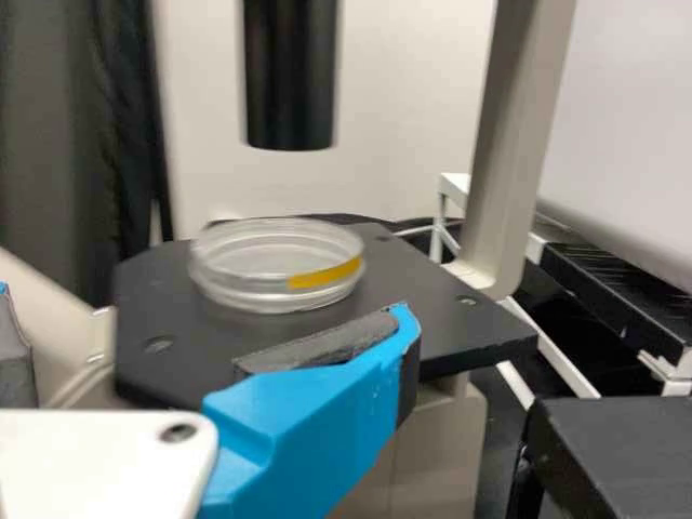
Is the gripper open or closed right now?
It looks open.
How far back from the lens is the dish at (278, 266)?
Approx. 24.7 centimetres.
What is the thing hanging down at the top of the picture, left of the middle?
It is a black cylinder that looks like part of a microscope.
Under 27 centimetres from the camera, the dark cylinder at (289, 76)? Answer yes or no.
Yes.
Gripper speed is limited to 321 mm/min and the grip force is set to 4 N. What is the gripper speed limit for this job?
The gripper speed limit is 321 mm/min.
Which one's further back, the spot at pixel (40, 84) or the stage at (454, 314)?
The spot at pixel (40, 84).
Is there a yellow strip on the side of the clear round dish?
Yes, there is a yellow strip on the side of the dish.
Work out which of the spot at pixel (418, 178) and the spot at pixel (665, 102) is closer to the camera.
The spot at pixel (665, 102).
